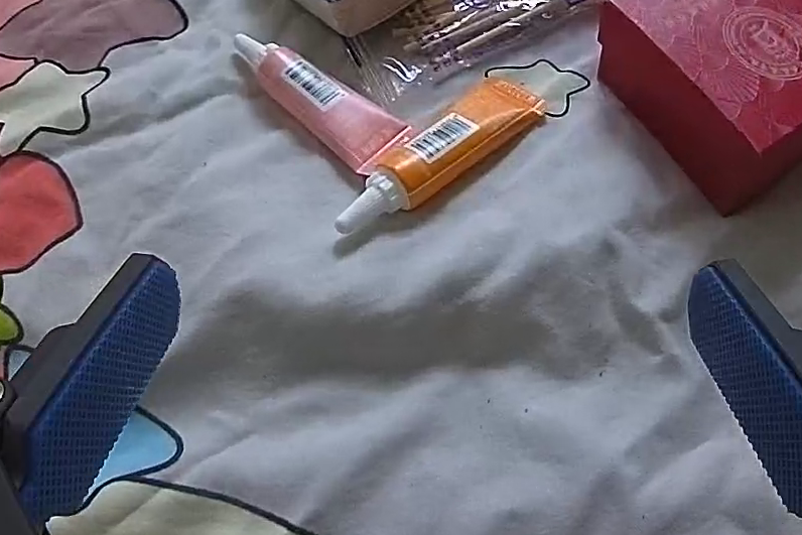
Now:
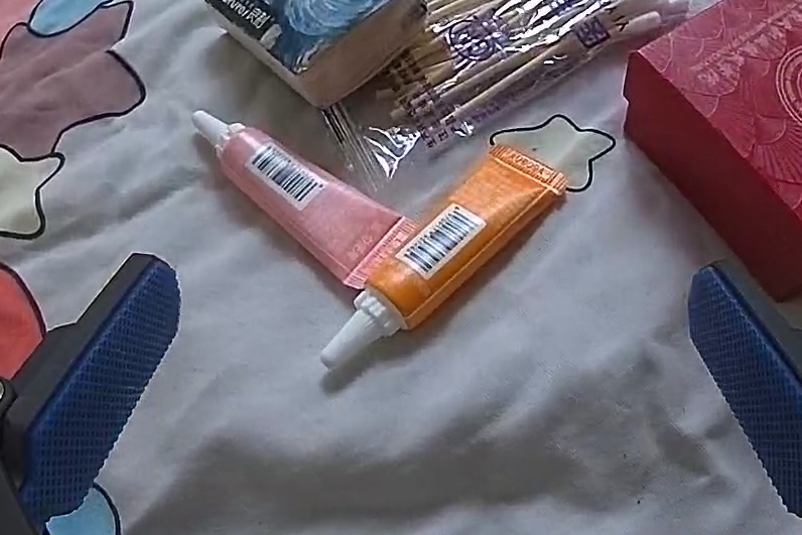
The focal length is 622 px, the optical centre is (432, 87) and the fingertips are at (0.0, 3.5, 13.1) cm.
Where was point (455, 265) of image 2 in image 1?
[453, 156]
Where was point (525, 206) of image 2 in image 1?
[511, 120]
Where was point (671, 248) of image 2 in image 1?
[631, 159]
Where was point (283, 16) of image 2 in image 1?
out of view
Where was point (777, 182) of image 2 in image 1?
[717, 99]
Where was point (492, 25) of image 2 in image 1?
out of view
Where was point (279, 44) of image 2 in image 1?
out of view
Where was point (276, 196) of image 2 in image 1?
[304, 100]
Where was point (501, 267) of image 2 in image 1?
[489, 168]
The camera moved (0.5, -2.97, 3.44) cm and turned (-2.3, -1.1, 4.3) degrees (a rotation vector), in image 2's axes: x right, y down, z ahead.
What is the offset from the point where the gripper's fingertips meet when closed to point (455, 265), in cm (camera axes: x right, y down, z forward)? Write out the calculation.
In image 1: (453, 156)
Lens distortion: small
With the camera's turn undone = (453, 156) rotated by (2.3, 1.1, -4.3) degrees = (469, 129)
Shift in y = 129 - 265 = -136 px
Pixels from centre = 129 - 87 = 42 px
Depth = (focal length * move down - pixels from centre * move ahead) / shift = (622 * (-2.97) - 42 * 3.44) / (-136) = (-1847.34 - 144.48) / (-136) = -1991.82 / (-136) = 14.6 cm
Right of the camera = (x - centre x) * depth / focal length = (455 - 432) * 14.6 / 622 = 0.5 cm
Down from the camera = (y - centre y) * depth / focal length = (265 - 87) * 14.6 / 622 = 4.2 cm
From the fingertips = (right, down, depth) - fingertips = (0.5, 4.2, 14.6) - (0.0, 3.5, 13.1) = (0.5, 0.7, 1.5) cm
Between the fingers? maybe
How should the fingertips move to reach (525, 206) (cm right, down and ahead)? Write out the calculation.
In image 1: (511, 120)
Lens distortion: small
With the camera's turn undone = (511, 120) rotated by (2.3, 1.1, -4.3) degrees = (524, 89)
Shift in y = 89 - 206 = -117 px
Pixels from centre = 89 - 87 = 2 px
Depth = (focal length * move down - pixels from centre * move ahead) / shift = (622 * (-2.97) - 2 * 3.44) / (-117) = (-1847.34 - 6.88) / (-117) = -1854.22 / (-117) = 15.8 cm
Right of the camera = (x - centre x) * depth / focal length = (525 - 432) * 15.8 / 622 = 2.4 cm
Down from the camera = (y - centre y) * depth / focal length = (206 - 87) * 15.8 / 622 = 3.0 cm
From the fingertips = (right, down, depth) - fingertips = (2.4, 3.0, 15.8) - (0.0, 3.5, 13.1) = (2.4, -0.5, 2.7) cm
Between the fingers? no
